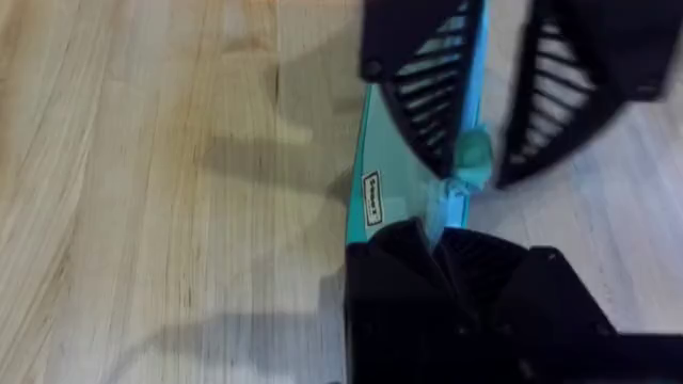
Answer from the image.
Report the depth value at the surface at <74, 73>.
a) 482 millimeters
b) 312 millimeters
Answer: b
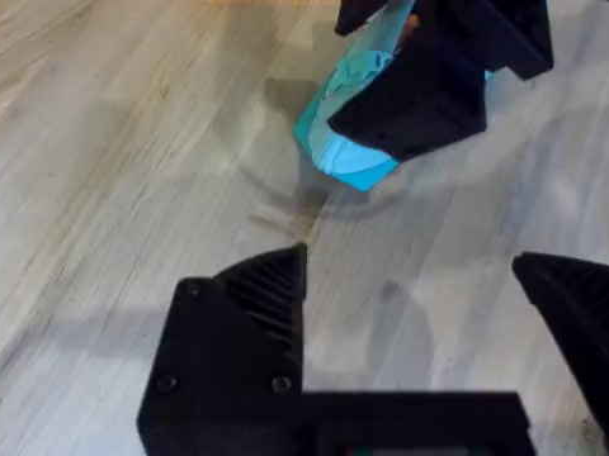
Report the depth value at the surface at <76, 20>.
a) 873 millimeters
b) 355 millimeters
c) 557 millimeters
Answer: b
